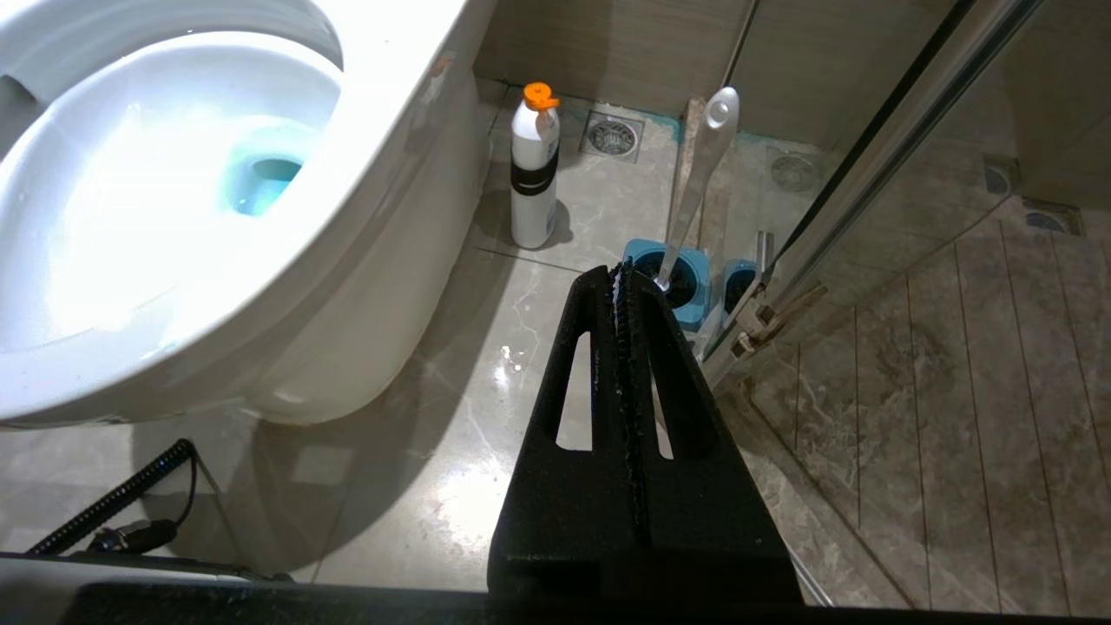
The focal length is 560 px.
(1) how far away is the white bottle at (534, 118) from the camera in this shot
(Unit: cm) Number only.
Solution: 63.0
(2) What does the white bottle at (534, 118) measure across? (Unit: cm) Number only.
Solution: 5.6
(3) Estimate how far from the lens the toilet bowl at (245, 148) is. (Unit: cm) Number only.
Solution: 60.5
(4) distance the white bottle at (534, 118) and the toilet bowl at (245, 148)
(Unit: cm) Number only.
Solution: 31.5
